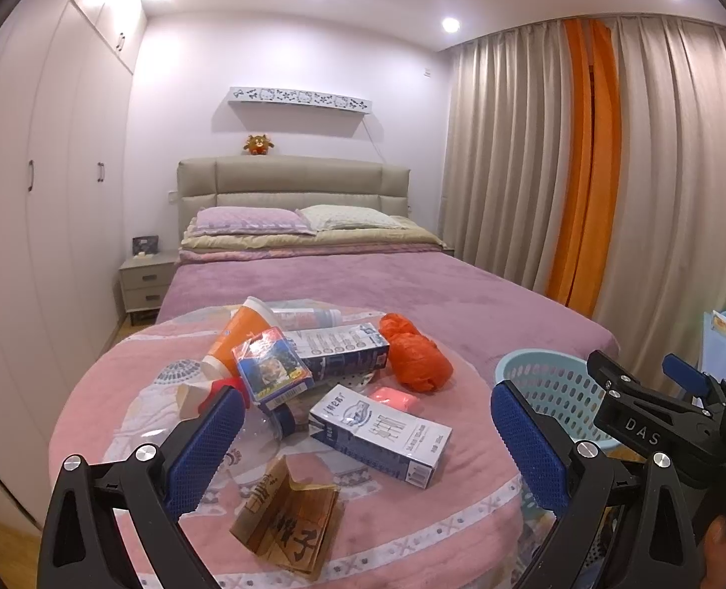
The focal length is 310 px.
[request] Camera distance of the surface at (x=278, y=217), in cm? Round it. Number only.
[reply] 175
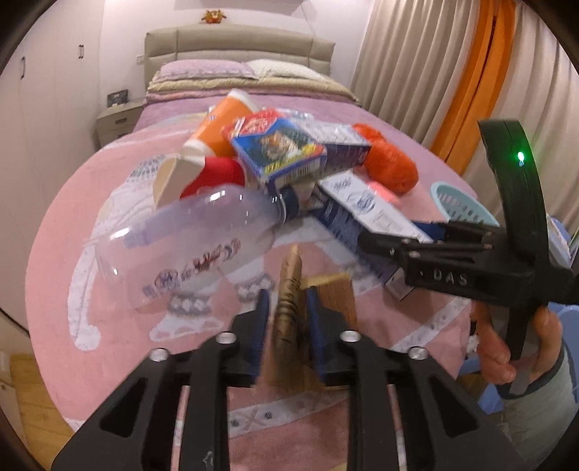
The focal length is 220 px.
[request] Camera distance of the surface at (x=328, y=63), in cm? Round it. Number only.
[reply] 184
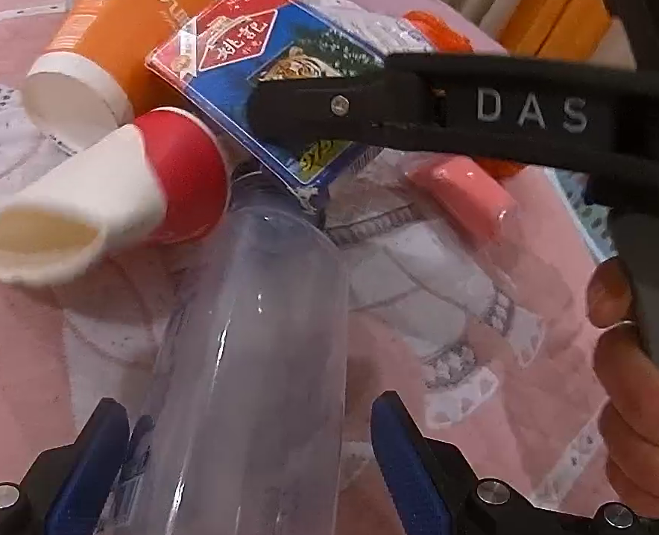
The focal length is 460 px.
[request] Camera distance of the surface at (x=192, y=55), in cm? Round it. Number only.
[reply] 15
